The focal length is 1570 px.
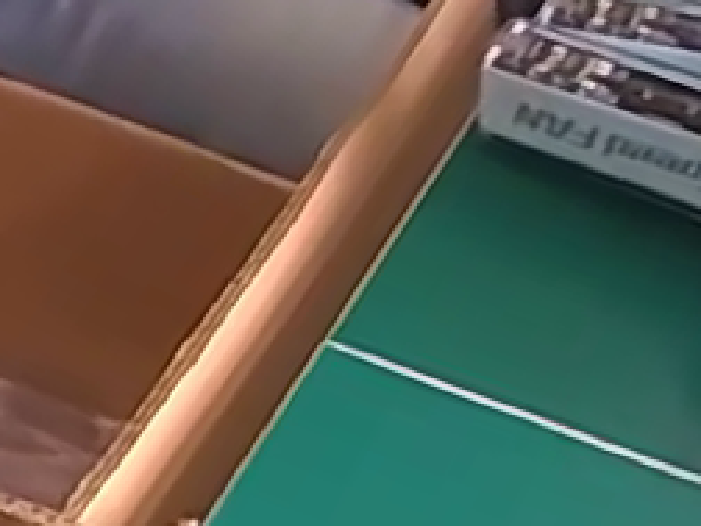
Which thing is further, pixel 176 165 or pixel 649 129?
pixel 176 165

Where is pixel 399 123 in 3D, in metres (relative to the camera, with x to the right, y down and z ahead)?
(0.017, -0.047, 0.533)

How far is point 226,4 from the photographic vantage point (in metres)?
0.80

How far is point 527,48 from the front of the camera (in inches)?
19.95

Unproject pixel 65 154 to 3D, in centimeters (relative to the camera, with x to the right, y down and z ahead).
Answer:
(-14.3, -5.5, 79.3)

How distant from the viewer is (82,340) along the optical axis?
0.85 m

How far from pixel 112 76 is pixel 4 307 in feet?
0.47

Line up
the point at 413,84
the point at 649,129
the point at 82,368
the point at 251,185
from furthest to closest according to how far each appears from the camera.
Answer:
the point at 82,368
the point at 251,185
the point at 413,84
the point at 649,129

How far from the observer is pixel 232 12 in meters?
0.80

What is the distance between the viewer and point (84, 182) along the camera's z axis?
31.41 inches

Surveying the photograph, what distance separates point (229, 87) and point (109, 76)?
0.06 meters

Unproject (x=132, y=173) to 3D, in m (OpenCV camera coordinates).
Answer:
(-0.108, -0.044, 0.783)

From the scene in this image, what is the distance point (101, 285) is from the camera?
827 mm

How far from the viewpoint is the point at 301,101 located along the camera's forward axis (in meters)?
0.80

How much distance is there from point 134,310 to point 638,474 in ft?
1.48

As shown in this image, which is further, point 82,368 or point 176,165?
point 82,368

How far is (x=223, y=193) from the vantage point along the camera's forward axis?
2.542 feet

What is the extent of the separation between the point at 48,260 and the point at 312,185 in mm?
355

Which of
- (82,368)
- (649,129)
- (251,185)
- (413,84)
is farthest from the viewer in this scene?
(82,368)

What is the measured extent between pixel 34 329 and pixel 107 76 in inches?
5.72

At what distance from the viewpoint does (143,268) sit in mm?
814

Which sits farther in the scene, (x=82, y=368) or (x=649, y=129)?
(x=82, y=368)

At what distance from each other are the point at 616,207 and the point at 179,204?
0.33 meters
